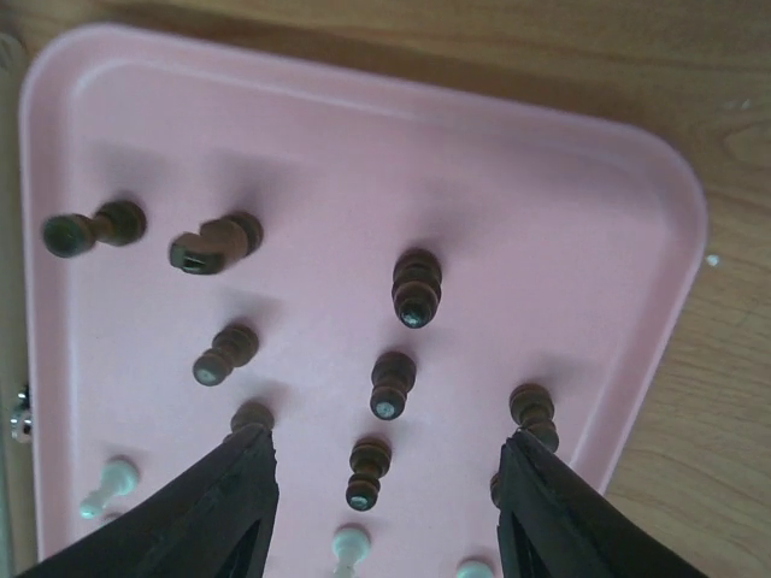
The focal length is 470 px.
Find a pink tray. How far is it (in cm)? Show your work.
Pixel: (563, 222)
Edge pixels: (28, 286), (666, 344)
Size in the image = √((666 - 28)² + (344 - 286)²) = 641 px
Actual size ≈ 22.2 cm
Depth = focal length · actual size / size in the image = 470 · 22.2 / 641 = 16.3 cm
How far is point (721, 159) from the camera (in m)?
0.144
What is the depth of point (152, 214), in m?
0.169
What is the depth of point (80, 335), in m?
0.186
